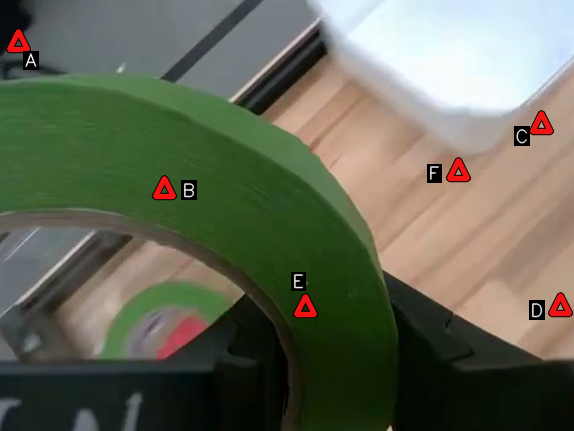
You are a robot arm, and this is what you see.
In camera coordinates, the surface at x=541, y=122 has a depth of 315 millimeters.
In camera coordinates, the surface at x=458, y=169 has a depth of 322 millimeters.
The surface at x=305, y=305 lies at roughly 71 millimeters from the camera.
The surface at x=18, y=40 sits 1917 millimeters from the camera.
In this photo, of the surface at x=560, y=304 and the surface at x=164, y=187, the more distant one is the surface at x=560, y=304.
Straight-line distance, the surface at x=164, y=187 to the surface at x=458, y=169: 308 millimeters.
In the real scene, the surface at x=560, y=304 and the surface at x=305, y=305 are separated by 285 millimeters, point to point.
